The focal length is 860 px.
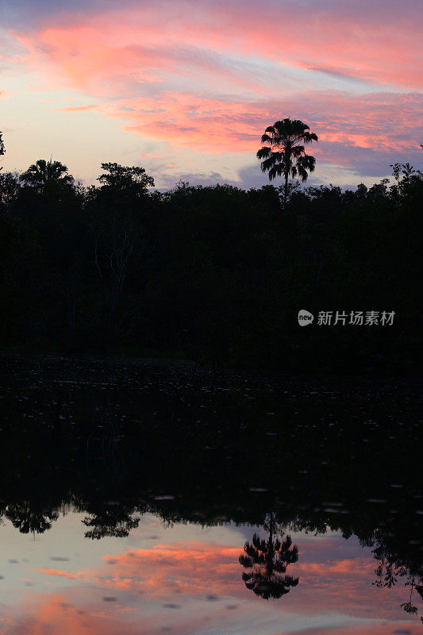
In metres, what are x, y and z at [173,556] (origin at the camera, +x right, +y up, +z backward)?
(-0.35, -2.16, -7.77)

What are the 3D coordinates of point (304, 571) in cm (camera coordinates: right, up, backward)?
(80, -219, -741)

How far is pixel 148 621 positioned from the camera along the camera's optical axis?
19.2 feet

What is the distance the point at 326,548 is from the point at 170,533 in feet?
5.16

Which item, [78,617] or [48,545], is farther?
[48,545]

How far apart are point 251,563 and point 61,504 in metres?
3.04

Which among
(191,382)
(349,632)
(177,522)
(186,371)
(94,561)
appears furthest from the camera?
(186,371)

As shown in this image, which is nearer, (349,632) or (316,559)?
(349,632)

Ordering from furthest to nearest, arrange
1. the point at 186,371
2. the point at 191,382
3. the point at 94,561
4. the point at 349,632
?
1. the point at 186,371
2. the point at 191,382
3. the point at 94,561
4. the point at 349,632

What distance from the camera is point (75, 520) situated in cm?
900

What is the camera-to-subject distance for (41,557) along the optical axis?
747cm

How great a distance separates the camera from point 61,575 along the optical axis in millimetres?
6906

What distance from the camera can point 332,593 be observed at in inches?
267

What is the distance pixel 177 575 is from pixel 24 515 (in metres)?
2.60

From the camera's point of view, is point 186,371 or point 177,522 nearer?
point 177,522

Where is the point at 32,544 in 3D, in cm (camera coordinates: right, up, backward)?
(-165, -210, -795)

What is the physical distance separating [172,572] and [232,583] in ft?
1.90

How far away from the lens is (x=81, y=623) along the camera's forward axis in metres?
5.76

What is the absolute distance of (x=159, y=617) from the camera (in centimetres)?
595

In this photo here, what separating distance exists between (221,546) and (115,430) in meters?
8.94

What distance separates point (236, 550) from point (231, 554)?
18 centimetres

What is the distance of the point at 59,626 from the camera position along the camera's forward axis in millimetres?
5664

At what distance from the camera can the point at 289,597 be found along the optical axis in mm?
6594
